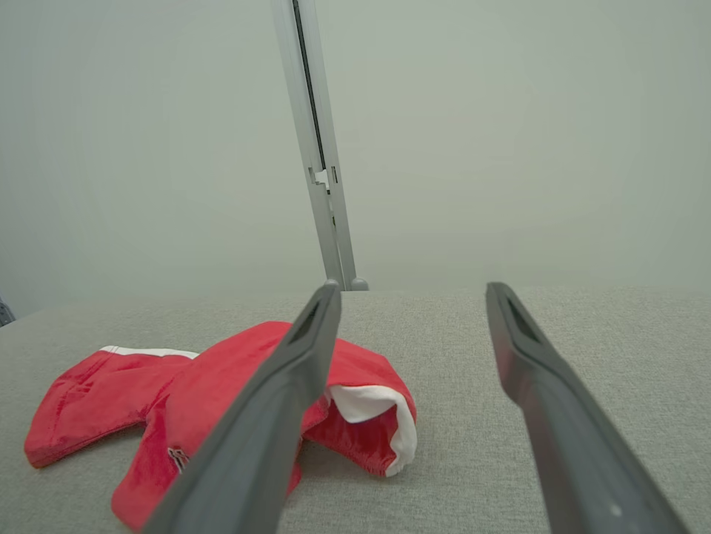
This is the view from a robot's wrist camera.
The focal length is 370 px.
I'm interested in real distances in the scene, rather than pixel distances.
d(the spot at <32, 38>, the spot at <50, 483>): 95.5cm
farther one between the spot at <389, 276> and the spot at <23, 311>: The spot at <23, 311>
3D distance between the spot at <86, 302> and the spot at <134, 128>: 41.4cm
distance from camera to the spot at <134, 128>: 84.8cm
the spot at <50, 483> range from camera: 29.2cm
